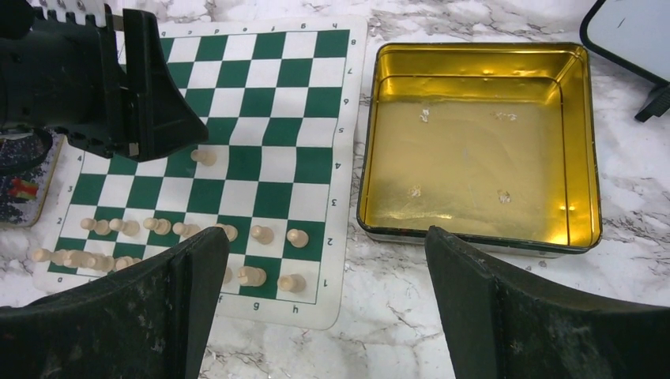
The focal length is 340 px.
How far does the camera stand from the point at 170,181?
365 millimetres

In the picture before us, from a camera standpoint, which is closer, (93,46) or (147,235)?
(93,46)

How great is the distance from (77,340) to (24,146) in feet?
1.401

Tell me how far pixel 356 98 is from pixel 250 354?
26.4 centimetres

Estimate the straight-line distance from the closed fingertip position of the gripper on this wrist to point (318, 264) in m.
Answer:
0.170

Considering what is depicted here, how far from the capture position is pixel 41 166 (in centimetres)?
38.6

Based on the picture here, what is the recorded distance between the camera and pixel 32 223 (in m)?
0.381

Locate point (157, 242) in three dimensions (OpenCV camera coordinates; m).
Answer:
(-0.183, 0.052, 0.348)

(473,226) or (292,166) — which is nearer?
(473,226)

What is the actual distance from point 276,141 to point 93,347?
0.955 feet

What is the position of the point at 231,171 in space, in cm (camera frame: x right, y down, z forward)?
(-10.9, -2.1, 35.5)

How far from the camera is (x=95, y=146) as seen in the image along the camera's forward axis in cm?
24.3

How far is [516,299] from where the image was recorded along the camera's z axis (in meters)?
0.074

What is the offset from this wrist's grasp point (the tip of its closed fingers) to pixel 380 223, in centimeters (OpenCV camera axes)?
(4.4, 1.0, 16.1)

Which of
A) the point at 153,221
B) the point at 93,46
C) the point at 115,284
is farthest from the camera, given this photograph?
the point at 153,221

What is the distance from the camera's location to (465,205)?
0.988 ft

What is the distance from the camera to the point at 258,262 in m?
0.322

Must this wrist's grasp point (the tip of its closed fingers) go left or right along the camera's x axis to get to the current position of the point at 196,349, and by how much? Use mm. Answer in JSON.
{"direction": "left", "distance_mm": 43}

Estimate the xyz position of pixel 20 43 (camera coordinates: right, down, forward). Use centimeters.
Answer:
(-17.3, -8.1, 18.5)

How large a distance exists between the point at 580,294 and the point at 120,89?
26.9cm

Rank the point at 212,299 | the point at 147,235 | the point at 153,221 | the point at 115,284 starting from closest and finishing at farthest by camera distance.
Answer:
the point at 115,284, the point at 212,299, the point at 153,221, the point at 147,235

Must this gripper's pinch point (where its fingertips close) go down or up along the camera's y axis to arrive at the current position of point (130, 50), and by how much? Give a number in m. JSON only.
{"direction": "up", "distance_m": 0.113}

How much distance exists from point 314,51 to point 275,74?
5.0 cm

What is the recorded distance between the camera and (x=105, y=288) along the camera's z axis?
0.268 feet

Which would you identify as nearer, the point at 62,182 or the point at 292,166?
the point at 292,166

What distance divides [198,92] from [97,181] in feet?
0.495

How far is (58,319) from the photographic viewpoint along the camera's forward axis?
0.060 meters
